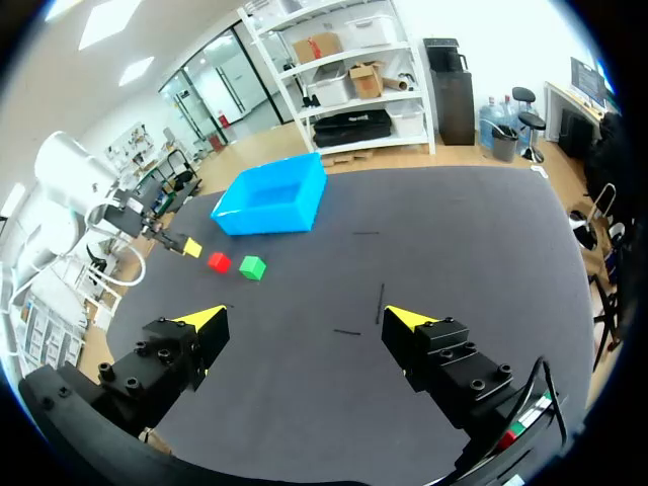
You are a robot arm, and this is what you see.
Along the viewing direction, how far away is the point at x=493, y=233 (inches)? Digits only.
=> 9.6
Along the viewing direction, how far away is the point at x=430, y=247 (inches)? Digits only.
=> 11.0
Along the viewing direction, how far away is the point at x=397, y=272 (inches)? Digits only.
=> 10.9
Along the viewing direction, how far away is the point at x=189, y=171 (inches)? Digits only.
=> 124.1
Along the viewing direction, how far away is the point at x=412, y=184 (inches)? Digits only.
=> 14.8
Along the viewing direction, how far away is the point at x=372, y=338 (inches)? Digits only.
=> 9.2
